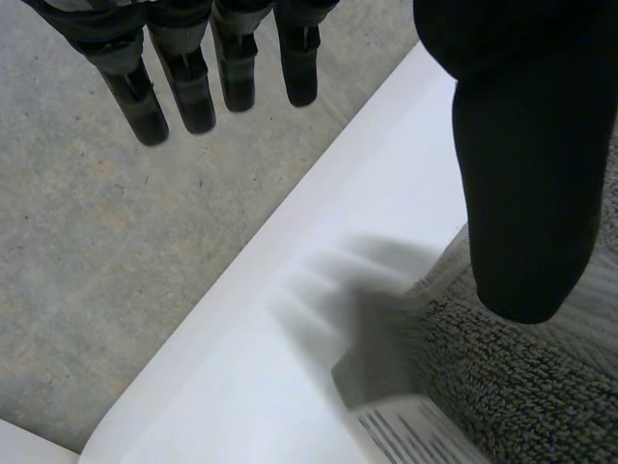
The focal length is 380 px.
<question>Estimate depth: the point at (308, 155).</question>
<answer>about 54.5 cm</answer>
<question>I'd like the distance from the camera to the point at (18, 388).</question>
<answer>about 44.9 cm</answer>
<question>What is the distance between the camera and the point at (259, 70)?</question>
<answer>about 50.6 cm</answer>
<question>Checking: how far is the point at (112, 424) from the point at (219, 334)?</question>
<answer>about 18.6 cm</answer>
<question>Depth reading at the point at (112, 424)?</question>
<answer>about 44.2 cm</answer>
